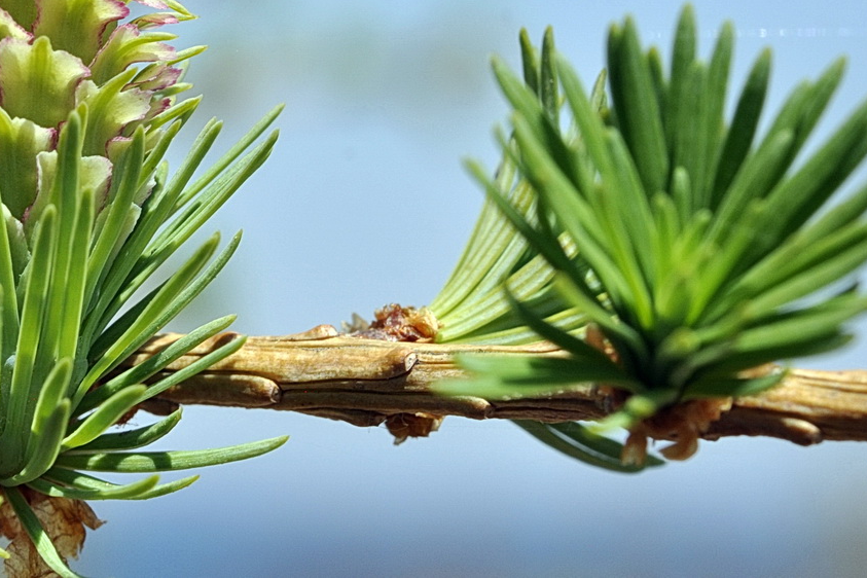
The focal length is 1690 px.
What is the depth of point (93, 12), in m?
0.119
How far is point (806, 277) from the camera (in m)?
0.093
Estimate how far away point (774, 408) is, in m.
0.111
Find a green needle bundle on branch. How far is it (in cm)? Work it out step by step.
Pixel: (687, 233)
Opposite edges: (532, 394), (838, 65)
Size in pixels = √((838 − 532)² + (394 − 65)²) = 449 px
Real size ≈ 2.6 cm
Distance from the camera = focal length × real size ÷ size in pixels = 1690 × 2.6 ÷ 449 = 9.8 cm
